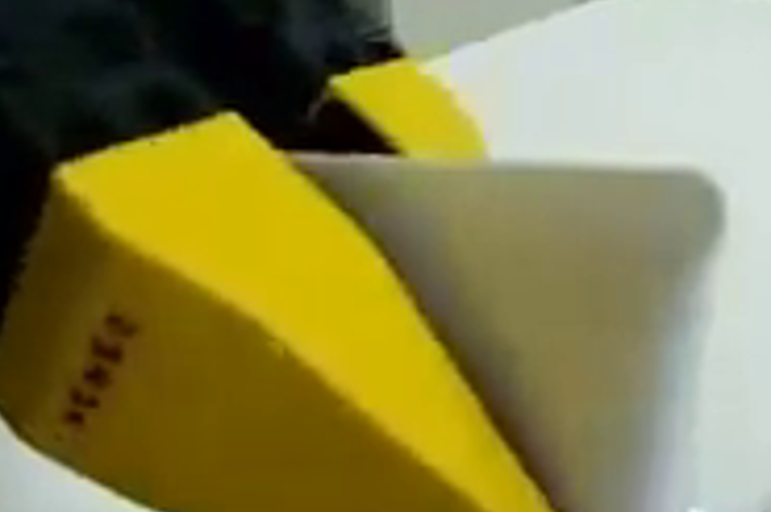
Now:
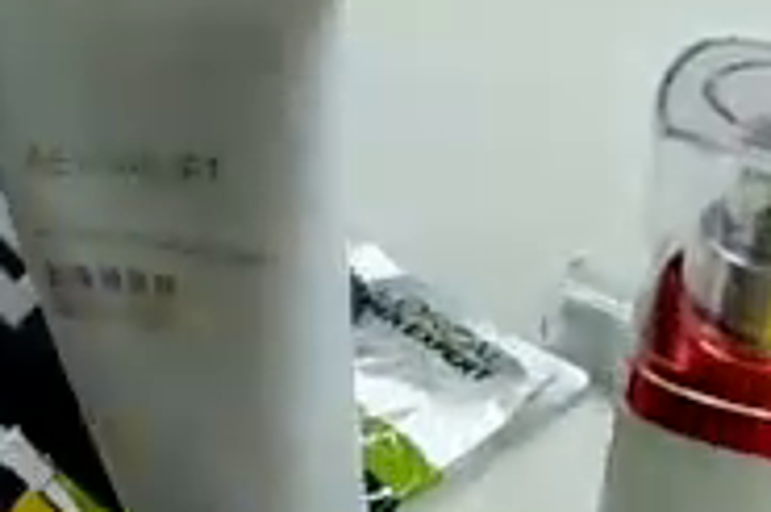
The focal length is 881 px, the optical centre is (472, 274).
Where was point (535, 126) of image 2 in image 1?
[724, 280]
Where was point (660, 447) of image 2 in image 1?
out of view
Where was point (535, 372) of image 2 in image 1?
out of view
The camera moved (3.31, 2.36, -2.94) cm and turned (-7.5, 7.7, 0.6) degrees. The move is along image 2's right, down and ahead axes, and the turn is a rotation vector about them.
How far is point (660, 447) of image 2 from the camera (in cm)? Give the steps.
Match in image 1: out of view, so can't triangulate
Depth ≈ 12.6 cm
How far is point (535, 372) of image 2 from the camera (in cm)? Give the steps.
Match in image 1: out of view, so can't triangulate
Depth ≈ 30.2 cm
